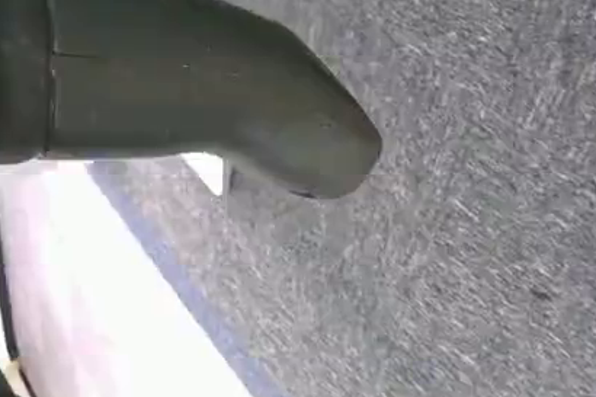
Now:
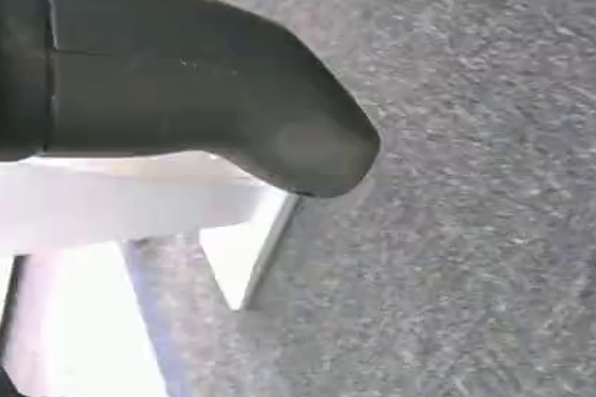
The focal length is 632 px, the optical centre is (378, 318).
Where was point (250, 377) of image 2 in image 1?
[254, 258]
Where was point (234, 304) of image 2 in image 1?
[216, 190]
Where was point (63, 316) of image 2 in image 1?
[52, 252]
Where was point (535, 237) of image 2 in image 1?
[502, 30]
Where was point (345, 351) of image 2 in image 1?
[337, 204]
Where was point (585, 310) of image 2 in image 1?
[566, 92]
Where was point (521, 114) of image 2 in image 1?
out of view
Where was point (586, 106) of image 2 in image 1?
out of view
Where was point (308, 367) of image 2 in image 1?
[306, 230]
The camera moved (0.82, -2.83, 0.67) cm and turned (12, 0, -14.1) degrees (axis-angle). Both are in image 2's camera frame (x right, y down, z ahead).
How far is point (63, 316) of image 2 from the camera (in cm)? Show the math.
In image 1: (52, 252)
Lens distortion: small
Without the rotation = (52, 252) rotated by (-12, 0, 14.1) degrees = (66, 307)
Disparity in y = 307 - 316 = -9 px, too small to triangulate
Depth ≈ 180.7 cm
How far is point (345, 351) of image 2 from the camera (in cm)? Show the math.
In image 1: (337, 204)
Lens distortion: small
Without the rotation = (337, 204) rotated by (-12, 0, 14.1) degrees = (350, 330)
Disparity in y = 330 - 351 = -21 px
Pixels from centre = 330 - 318 = 12 px
Depth = (focal length * move down - pixels from centre * move ahead) / disparity = (632 * (-2.83) - 12 * 0.67) / (-21) = (-1788.56 - 8.04) / (-21) = -1796.6 / (-21) = 85.6 cm
